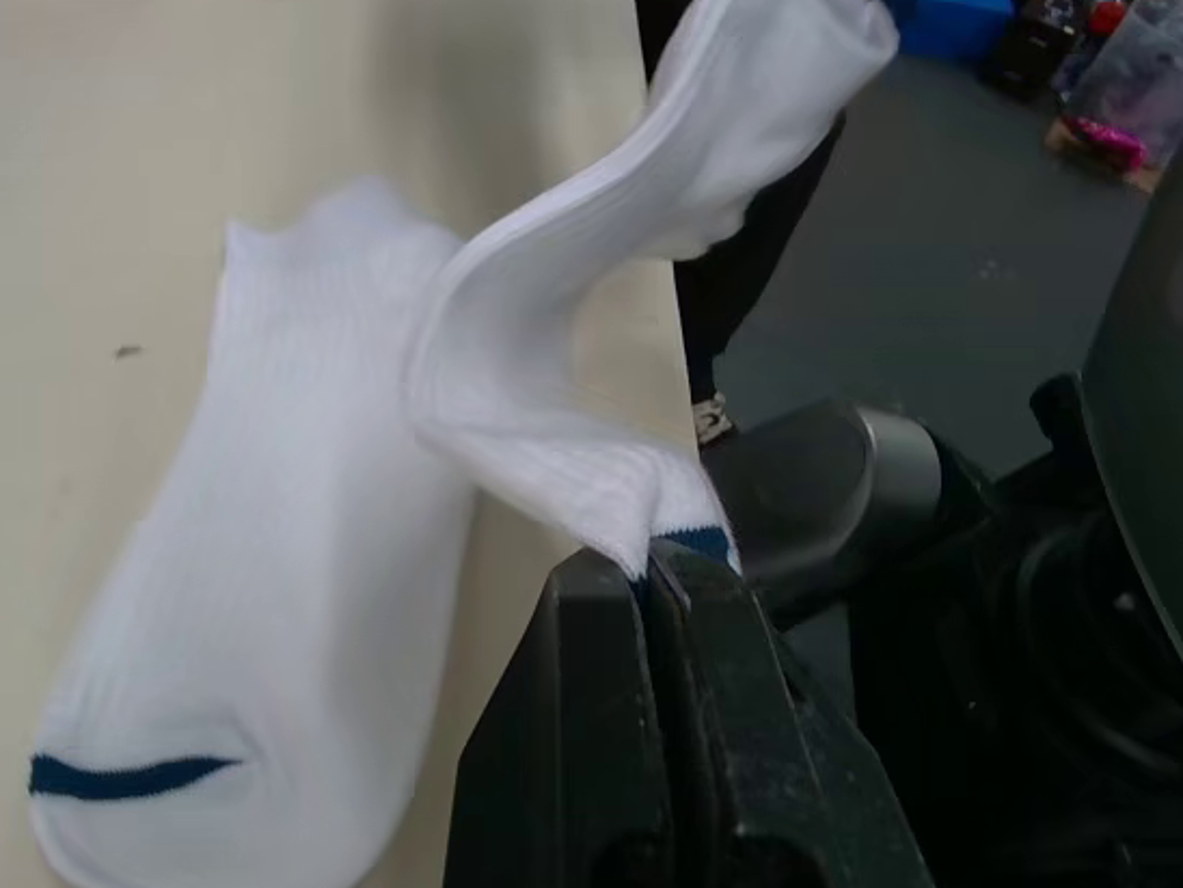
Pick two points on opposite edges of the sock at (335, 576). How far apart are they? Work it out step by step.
True size ≈ 7.8 cm
Endpoints: (154, 507), (450, 621)
Size in the image = √((450 - 154)² + (621 - 507)²) = 317 px
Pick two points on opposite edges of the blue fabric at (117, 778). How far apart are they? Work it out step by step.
True size ≈ 3.3 cm
Endpoints: (31, 777), (201, 779)
Size in the image = √((201 - 31)² + (779 - 777)²) = 170 px
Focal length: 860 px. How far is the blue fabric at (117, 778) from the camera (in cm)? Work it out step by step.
Distance = focal length × true size / size in the image = 860 × 3.3 / 170 = 16.7 cm
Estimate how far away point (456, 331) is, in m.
0.108
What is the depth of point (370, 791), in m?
0.180
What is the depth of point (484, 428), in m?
0.104
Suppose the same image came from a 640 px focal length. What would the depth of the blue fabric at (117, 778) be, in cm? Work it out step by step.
Distance = focal length × true size / size in the image = 640 × 3.3 / 170 = 12.4 cm
